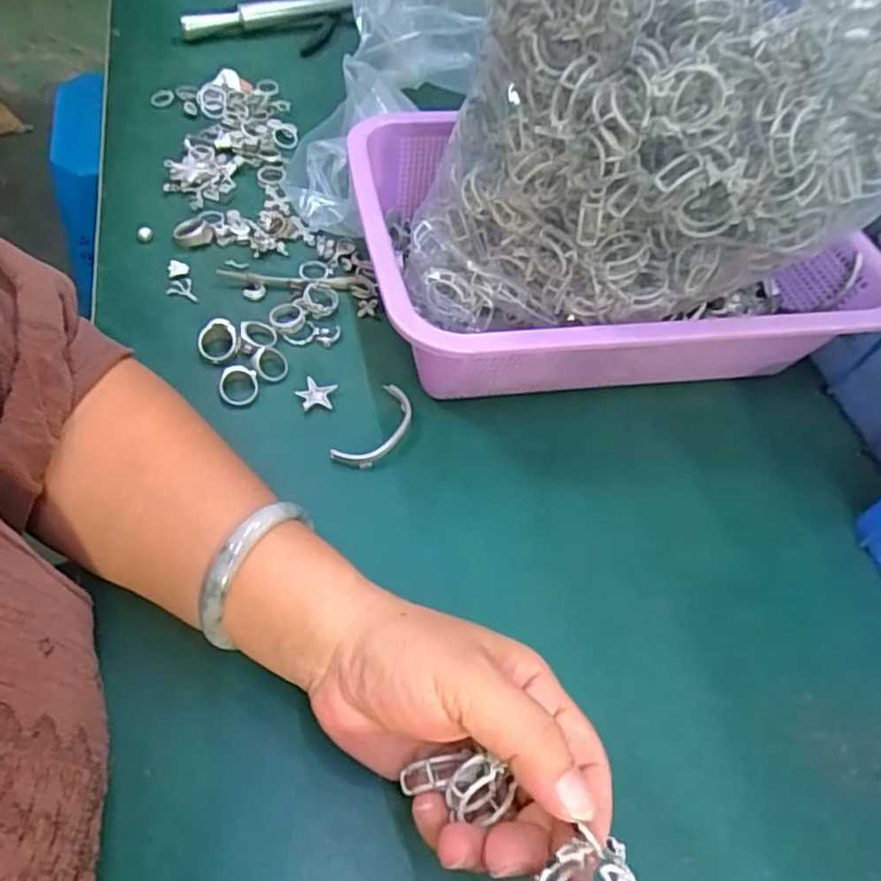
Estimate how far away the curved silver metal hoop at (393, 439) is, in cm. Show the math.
Endpoints: (401, 388), (337, 465)
Physical size: about 5.8 cm
Apparent size = sqrt((401 - 337)^2 + (465 - 388)^2) = 100 px
Focal length: about 660 px
Distance from the camera = focal length * physical size / apparent size = 660 * 5.8 / 100 = 38.3 cm
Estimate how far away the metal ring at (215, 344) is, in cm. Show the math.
Endpoints: (219, 317), (218, 366)
Physical size: about 3.1 cm
Apparent size = sqrt((219 - 218)^2 + (366 - 317)^2) = 49 px
Distance from the camera = focal length * physical size / apparent size = 660 * 3.1 / 49 = 41.8 cm
